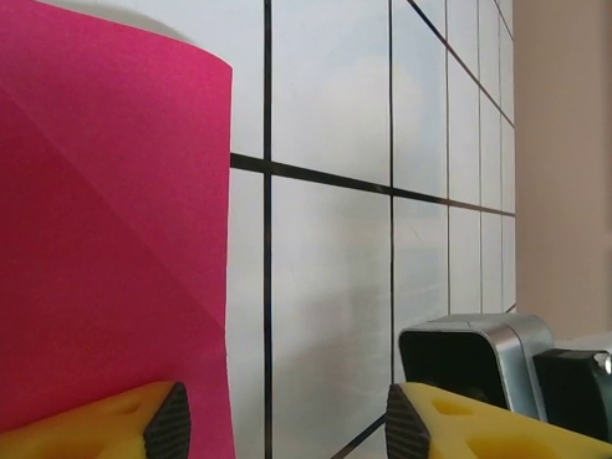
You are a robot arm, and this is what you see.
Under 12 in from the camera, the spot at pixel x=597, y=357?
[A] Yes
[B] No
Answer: [A]
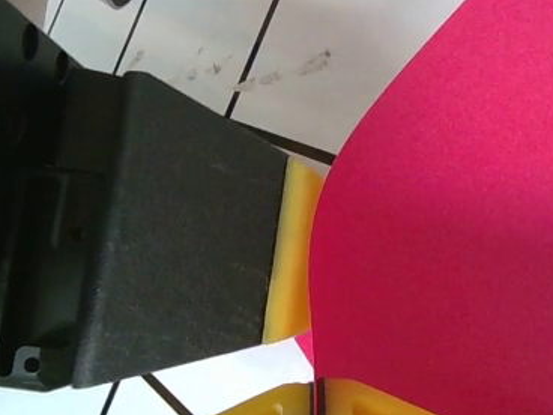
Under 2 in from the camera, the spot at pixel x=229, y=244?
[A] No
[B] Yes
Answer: [A]
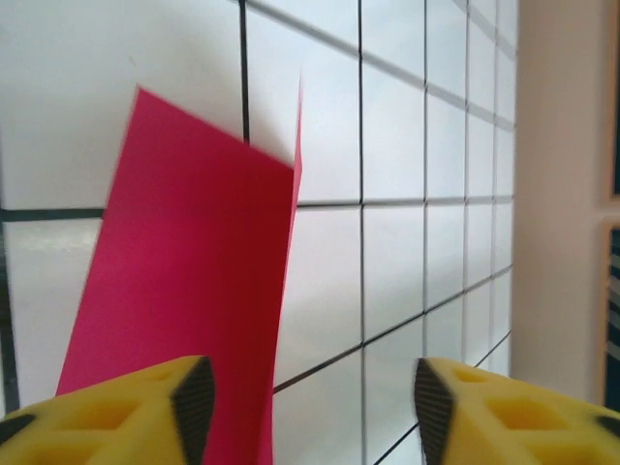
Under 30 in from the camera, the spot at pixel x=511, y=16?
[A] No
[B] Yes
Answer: [B]
